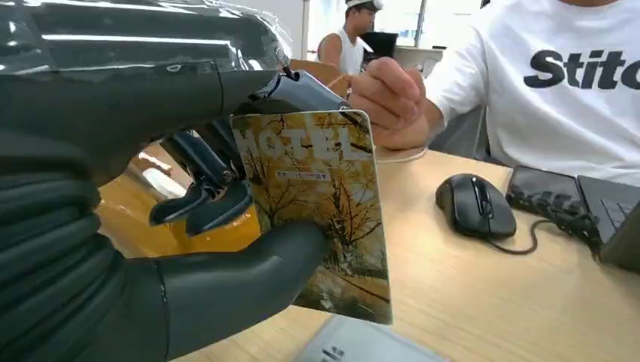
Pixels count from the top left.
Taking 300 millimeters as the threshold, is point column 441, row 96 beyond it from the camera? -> Yep
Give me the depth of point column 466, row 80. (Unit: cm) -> 61.6
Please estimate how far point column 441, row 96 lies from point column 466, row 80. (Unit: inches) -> 2.2
